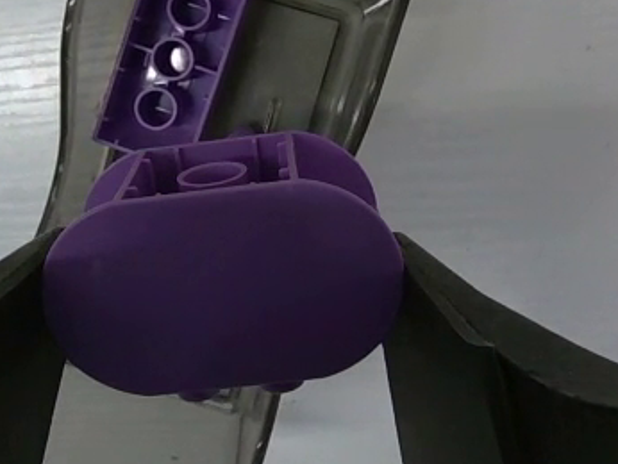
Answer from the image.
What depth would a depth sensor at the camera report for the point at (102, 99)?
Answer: 203 millimeters
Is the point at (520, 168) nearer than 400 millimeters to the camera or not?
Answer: yep
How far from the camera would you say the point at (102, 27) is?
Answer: 184 millimeters
